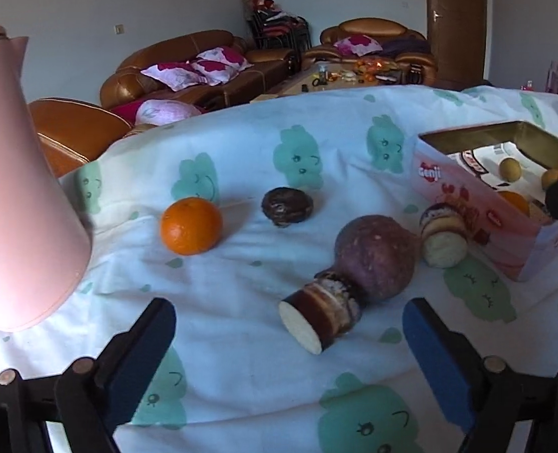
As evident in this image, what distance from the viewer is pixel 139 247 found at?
0.231 metres

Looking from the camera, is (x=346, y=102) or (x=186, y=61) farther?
(x=186, y=61)

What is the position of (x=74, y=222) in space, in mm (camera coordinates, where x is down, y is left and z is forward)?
(-2, 183, 230)

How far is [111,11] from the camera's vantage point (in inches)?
73.07

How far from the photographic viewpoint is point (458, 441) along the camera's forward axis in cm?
9.9

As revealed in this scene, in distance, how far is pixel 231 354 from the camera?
0.517 ft

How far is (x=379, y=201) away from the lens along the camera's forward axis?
9.81 inches

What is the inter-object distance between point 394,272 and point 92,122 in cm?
111.0

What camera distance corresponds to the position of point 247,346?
0.525 feet

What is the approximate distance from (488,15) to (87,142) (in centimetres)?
478.0

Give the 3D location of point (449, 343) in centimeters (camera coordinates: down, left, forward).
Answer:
(3.4, -4.8, 7.3)

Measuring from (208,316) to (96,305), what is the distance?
89mm

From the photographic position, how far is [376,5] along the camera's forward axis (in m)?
3.217

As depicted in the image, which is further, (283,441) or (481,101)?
(481,101)

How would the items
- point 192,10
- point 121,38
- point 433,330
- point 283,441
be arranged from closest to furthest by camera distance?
point 433,330
point 283,441
point 121,38
point 192,10

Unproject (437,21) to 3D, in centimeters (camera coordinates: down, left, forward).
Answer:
(-282.0, -216.4, 309.1)

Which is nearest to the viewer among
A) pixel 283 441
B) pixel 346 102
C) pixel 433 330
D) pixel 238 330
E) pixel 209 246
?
pixel 433 330

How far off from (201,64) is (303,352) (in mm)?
2716

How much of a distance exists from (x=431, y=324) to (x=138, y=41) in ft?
10.151

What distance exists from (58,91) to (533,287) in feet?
8.521

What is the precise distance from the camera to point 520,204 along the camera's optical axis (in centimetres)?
17.9

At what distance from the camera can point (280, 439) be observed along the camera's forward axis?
11.8cm
